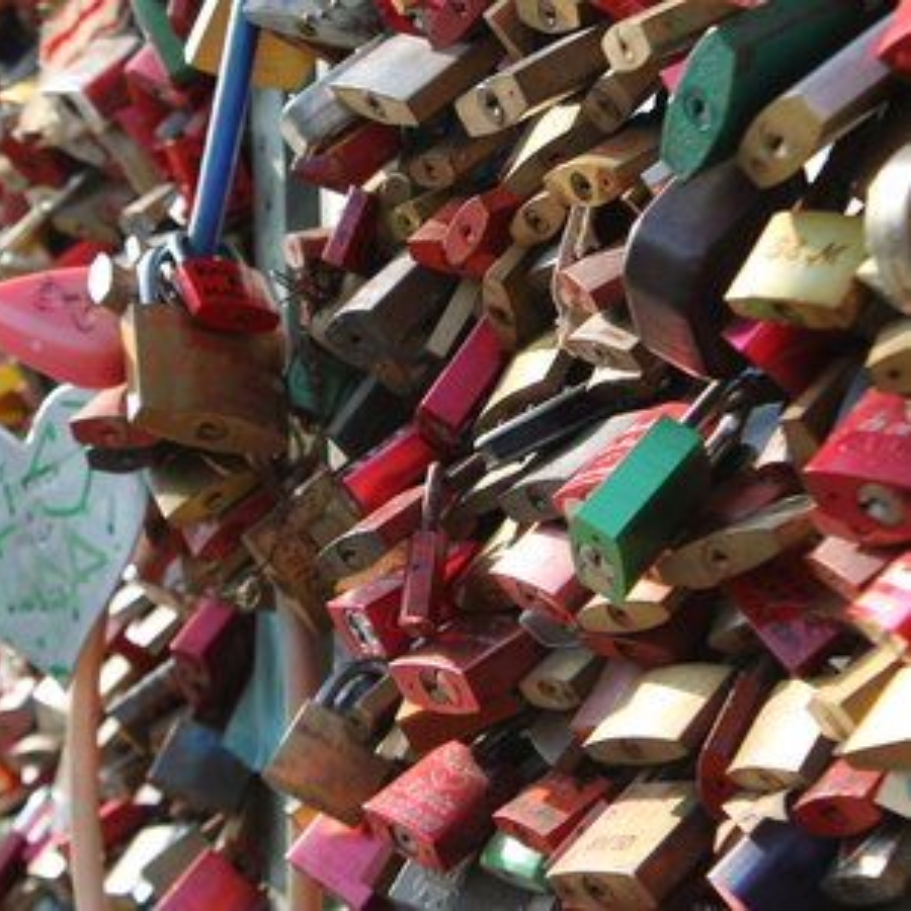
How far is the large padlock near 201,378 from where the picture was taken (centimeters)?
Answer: 92.6
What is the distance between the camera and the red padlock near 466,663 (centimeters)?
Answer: 82.7
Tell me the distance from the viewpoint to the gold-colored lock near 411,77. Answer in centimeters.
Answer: 86.1
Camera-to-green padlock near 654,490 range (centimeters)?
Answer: 74.5
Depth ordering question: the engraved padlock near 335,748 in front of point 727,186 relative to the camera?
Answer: No.
